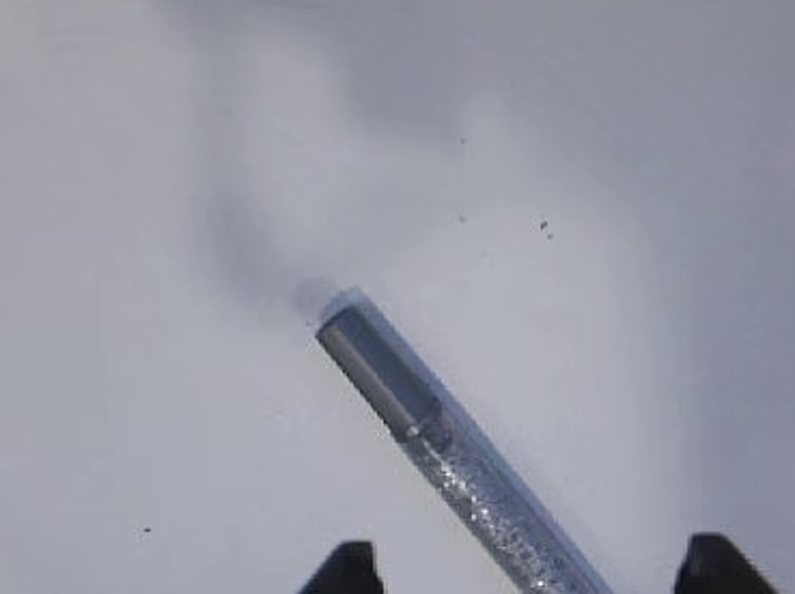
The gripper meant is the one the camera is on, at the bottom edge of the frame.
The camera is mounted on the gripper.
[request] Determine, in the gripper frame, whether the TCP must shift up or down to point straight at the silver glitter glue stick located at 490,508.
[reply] down
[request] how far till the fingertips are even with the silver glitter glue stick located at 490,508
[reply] 4.5 in
